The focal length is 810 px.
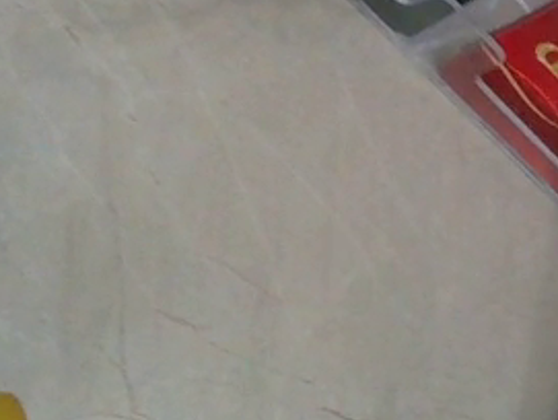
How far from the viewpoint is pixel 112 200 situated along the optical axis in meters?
0.203

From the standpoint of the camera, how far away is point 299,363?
0.224 meters

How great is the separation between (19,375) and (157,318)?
0.106 feet

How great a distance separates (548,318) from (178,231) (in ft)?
0.403

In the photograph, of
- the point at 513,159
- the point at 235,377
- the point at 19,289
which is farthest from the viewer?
the point at 513,159

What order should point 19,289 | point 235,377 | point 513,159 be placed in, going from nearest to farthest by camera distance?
point 19,289 < point 235,377 < point 513,159

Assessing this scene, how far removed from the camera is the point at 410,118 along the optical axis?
230 millimetres

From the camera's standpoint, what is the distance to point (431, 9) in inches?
8.26

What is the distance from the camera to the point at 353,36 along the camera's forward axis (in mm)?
221

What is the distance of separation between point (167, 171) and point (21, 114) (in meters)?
0.036

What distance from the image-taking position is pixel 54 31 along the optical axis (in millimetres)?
195

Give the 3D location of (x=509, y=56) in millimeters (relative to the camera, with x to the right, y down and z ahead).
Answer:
(63, -42, 212)

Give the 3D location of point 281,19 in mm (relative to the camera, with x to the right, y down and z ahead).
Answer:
(1, -51, 214)

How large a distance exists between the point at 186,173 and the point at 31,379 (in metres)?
0.058

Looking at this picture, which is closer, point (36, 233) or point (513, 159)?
point (36, 233)

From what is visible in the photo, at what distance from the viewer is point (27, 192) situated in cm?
19.6

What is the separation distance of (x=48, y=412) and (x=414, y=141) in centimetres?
11.6

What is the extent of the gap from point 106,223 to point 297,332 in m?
0.058

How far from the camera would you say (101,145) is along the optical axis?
0.659 ft

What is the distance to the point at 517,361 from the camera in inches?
9.84

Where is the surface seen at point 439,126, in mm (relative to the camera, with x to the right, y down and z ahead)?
(47, -25, 234)

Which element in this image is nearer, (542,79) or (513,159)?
(542,79)

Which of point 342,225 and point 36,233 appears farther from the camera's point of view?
point 342,225
